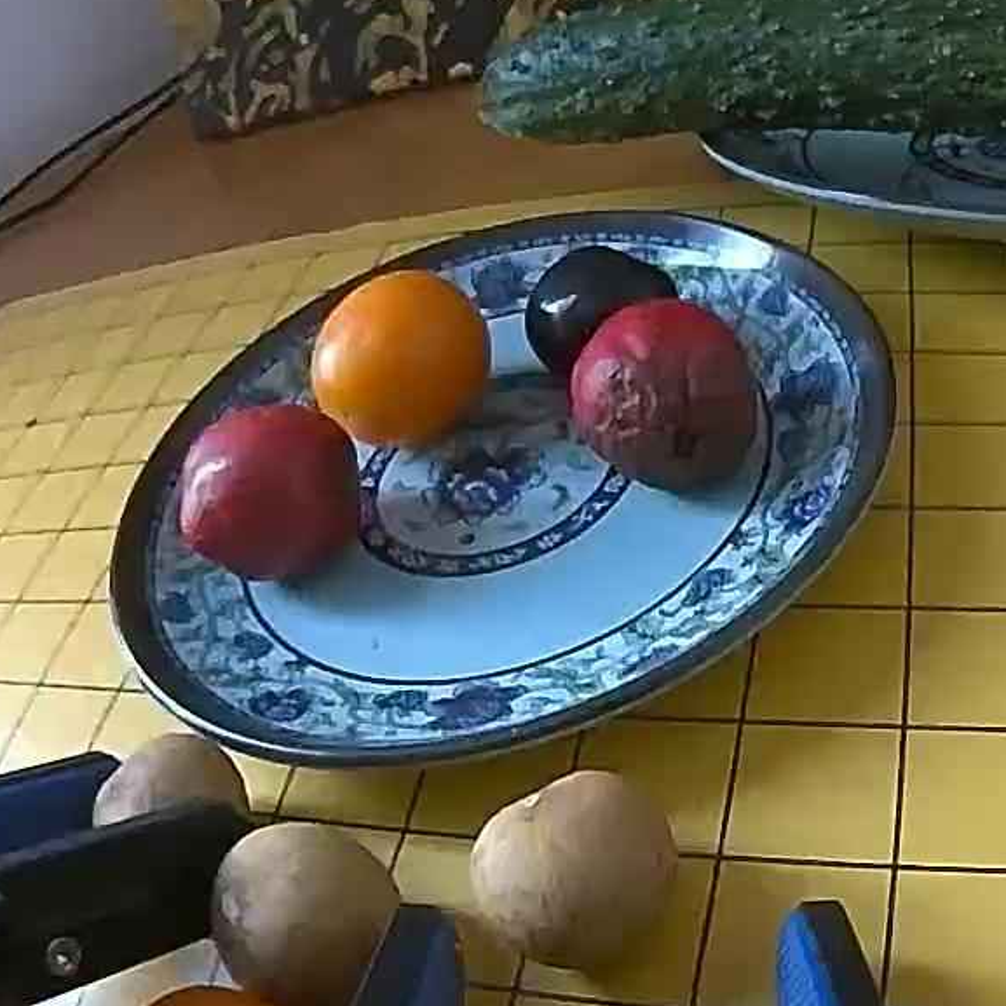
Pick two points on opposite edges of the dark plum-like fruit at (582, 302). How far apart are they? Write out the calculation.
Physical size: about 2.7 cm
Opposite edges: (530, 343), (641, 258)
Apparent size = sqrt((641 - 530)^2 + (343 - 258)^2) = 140 px
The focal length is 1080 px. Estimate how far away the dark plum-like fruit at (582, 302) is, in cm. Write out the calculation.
Depth = focal length * physical size / apparent size = 1080 * 2.7 / 140 = 20.8 cm
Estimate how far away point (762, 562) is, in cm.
16.6
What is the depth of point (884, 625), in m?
0.163
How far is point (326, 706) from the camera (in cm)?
16.7
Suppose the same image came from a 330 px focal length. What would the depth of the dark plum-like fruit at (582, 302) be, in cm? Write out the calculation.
Depth = focal length * physical size / apparent size = 330 * 2.7 / 140 = 6.4 cm
